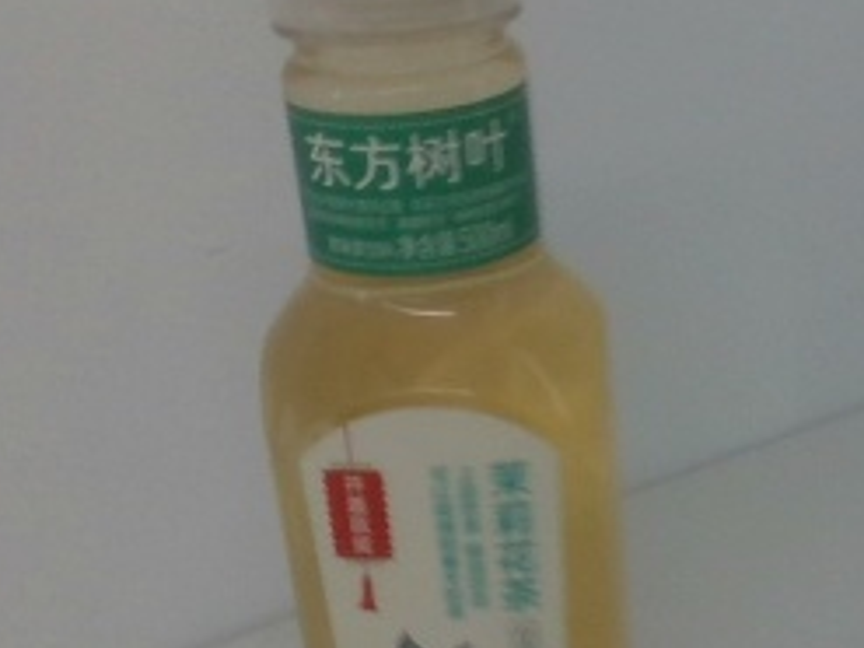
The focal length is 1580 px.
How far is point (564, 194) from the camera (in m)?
0.465
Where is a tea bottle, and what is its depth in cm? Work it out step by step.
Pixel: (449, 457)
Endpoints: (269, 442), (610, 414)
Apparent span = √((610 - 269)² + (442 - 414)²) = 342 px
True span ≈ 5.8 cm
Depth = focal length · true span / apparent span = 1580 · 5.8 / 342 = 26.8 cm
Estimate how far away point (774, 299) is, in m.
0.524
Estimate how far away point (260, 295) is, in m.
0.426
